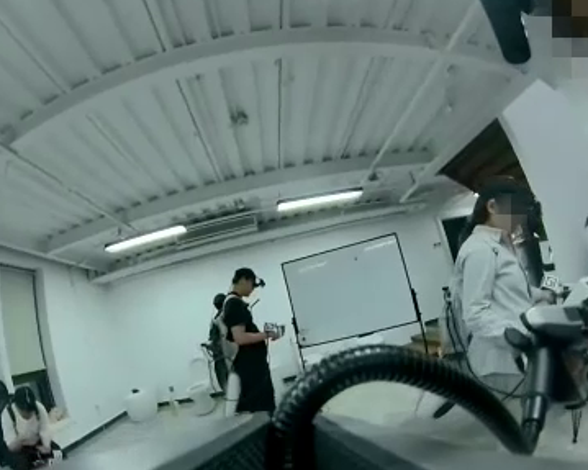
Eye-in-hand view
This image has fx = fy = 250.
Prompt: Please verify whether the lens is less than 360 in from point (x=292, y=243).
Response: yes

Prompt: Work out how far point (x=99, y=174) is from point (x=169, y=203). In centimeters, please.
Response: 85.1 cm

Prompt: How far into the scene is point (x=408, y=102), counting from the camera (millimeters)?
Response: 2207 mm

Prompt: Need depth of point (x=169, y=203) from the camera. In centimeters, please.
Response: 268.4 cm

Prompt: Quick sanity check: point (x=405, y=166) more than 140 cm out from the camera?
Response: yes

